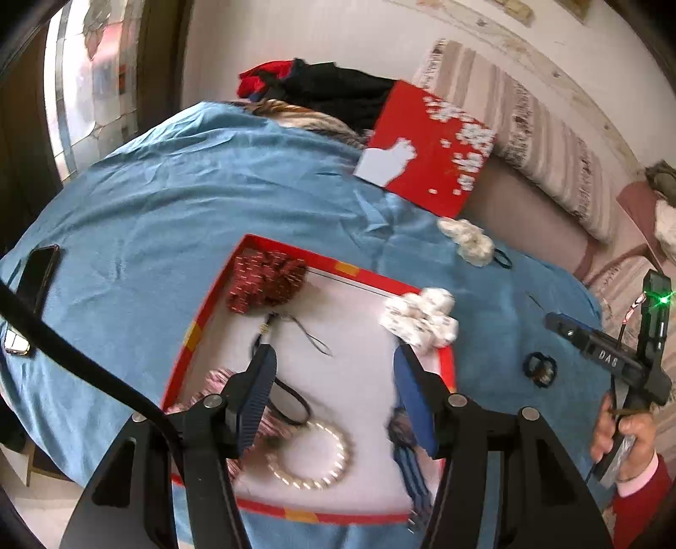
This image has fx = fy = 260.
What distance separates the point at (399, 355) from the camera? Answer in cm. That's 10.7 cm.
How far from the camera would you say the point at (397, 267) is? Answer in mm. About 367 mm from the camera.
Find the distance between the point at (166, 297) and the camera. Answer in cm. Close to 23.3 cm.
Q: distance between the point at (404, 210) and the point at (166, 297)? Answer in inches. 16.4 in
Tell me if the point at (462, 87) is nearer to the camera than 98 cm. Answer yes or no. yes
